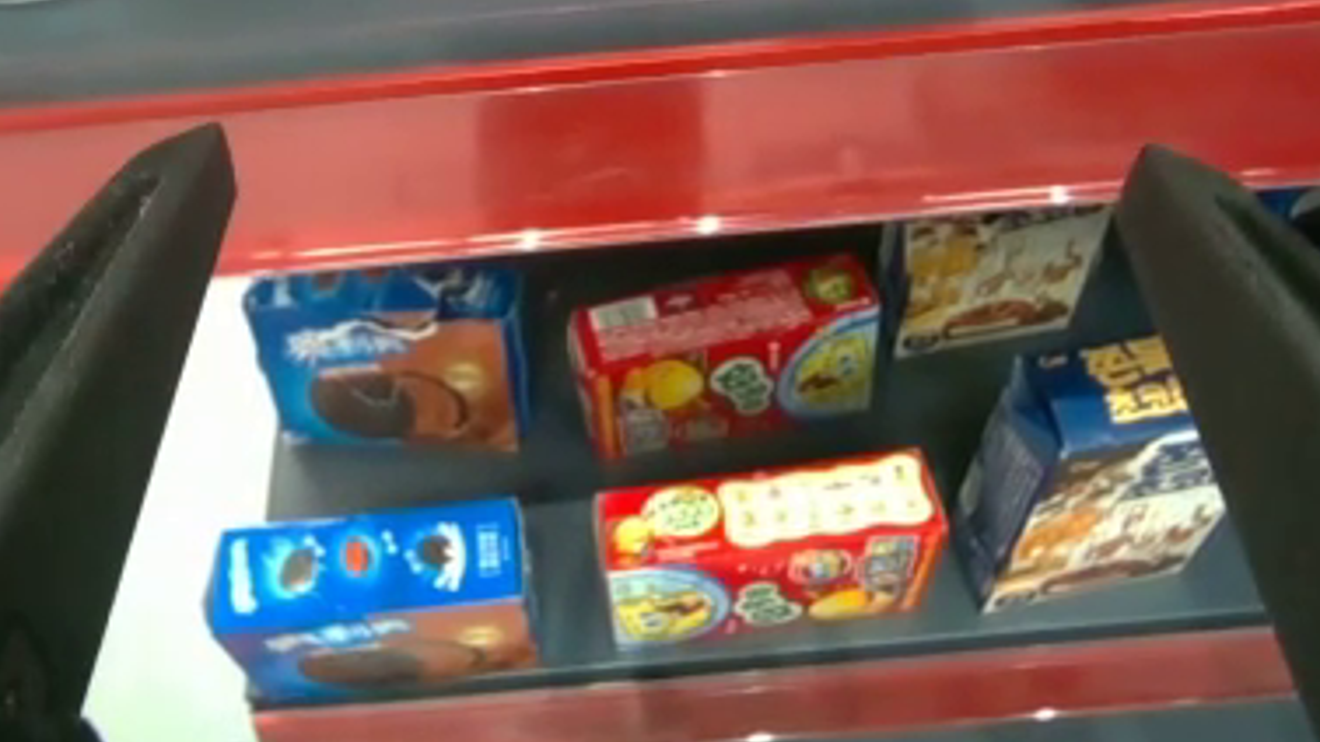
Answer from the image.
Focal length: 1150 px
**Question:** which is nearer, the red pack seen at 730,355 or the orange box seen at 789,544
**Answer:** the orange box

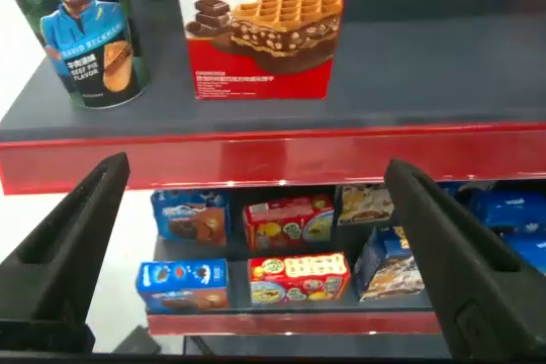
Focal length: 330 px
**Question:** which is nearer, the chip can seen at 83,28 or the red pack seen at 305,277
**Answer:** the chip can

